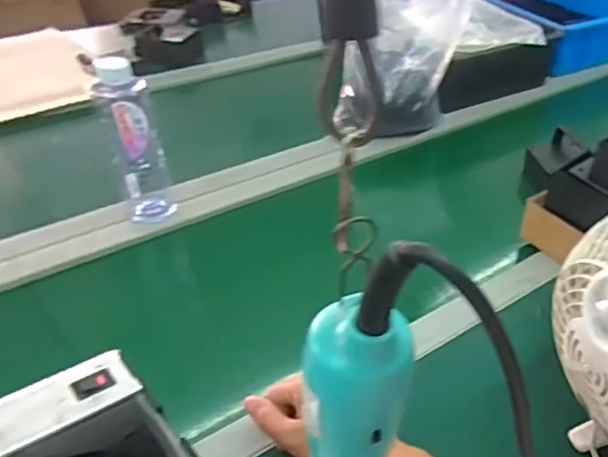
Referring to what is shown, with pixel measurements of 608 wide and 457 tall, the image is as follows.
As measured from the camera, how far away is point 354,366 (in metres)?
0.198

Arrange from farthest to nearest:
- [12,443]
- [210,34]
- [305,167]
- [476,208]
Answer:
[210,34], [476,208], [305,167], [12,443]

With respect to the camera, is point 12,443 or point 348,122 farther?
point 348,122

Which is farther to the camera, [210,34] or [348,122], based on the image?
[210,34]

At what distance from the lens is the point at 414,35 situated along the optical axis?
3.025ft

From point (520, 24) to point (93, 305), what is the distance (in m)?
0.785

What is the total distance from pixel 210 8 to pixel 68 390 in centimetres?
115.1

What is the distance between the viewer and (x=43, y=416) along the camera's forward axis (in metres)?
0.350

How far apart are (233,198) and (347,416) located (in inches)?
25.12

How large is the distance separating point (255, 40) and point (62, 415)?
1209 mm

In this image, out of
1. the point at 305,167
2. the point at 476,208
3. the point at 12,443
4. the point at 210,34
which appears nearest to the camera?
the point at 12,443

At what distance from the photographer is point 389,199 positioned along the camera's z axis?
991mm

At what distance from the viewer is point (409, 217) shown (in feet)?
3.307

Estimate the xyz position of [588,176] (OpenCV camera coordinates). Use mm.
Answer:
(294, -56, 605)

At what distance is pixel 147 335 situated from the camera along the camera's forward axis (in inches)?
35.05

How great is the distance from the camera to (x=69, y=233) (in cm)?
79.1

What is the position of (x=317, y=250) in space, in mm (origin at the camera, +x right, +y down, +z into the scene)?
(24, 34, 919)

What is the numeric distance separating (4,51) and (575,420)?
116.9cm

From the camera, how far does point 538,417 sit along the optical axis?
1.586 ft

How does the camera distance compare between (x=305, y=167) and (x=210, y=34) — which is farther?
(x=210, y=34)

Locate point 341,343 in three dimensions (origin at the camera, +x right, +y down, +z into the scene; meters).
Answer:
(0.013, 0.038, 0.198)

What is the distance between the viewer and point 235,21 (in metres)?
1.475

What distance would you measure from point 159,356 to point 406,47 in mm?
565
